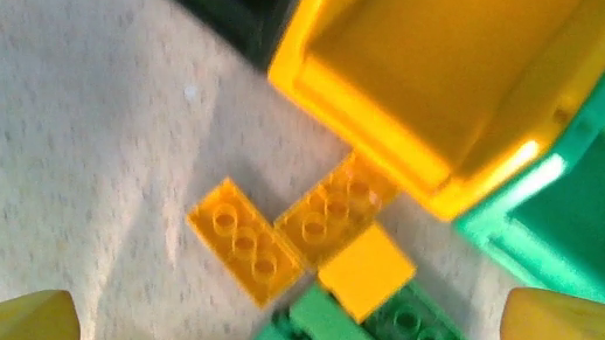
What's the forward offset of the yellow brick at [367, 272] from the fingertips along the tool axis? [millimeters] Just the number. 107
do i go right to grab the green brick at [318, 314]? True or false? True
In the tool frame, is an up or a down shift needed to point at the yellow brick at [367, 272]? down
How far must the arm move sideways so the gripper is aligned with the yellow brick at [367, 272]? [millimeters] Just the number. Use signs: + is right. 40
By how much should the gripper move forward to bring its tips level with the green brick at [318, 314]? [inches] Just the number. 3.8
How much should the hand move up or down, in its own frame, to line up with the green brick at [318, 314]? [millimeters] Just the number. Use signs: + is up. -103
